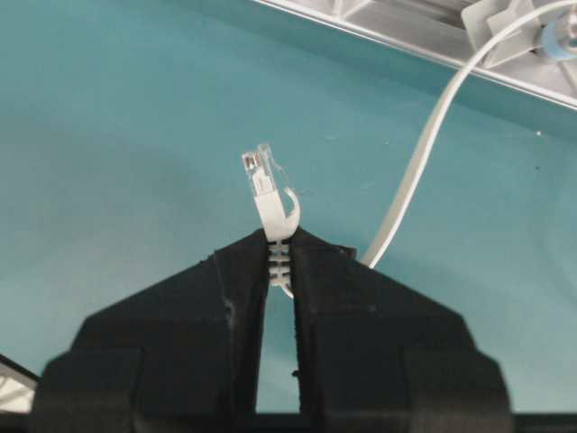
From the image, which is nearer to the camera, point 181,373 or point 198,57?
point 181,373

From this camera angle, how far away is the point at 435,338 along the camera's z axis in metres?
0.080

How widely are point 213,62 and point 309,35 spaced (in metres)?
0.042

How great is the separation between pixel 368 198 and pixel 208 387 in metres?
0.172

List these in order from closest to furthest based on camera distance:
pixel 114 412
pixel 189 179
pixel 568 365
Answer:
pixel 114 412 < pixel 568 365 < pixel 189 179

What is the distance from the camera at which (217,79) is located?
242mm

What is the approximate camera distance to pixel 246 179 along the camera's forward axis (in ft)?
0.807

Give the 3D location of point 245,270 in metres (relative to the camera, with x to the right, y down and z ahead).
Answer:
(-0.008, 0.009, 0.117)

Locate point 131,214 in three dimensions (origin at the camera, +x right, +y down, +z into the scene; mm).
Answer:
(-69, -5, 263)

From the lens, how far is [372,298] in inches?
3.75

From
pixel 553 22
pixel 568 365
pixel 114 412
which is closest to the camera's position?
pixel 114 412

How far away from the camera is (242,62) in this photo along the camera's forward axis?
23.8cm

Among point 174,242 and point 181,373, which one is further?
point 174,242

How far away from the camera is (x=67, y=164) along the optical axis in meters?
0.267

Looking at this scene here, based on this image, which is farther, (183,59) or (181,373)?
(183,59)

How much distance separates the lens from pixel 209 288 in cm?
10.0

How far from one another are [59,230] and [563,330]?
221 mm

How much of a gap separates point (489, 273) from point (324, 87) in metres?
0.097

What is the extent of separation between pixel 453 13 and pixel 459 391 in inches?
5.95

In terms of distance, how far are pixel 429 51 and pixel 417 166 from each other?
4.9cm

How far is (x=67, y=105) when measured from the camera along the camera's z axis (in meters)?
0.262

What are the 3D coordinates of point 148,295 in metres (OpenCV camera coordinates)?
(-0.022, 0.011, 0.094)

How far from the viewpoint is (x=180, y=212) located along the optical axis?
0.256m
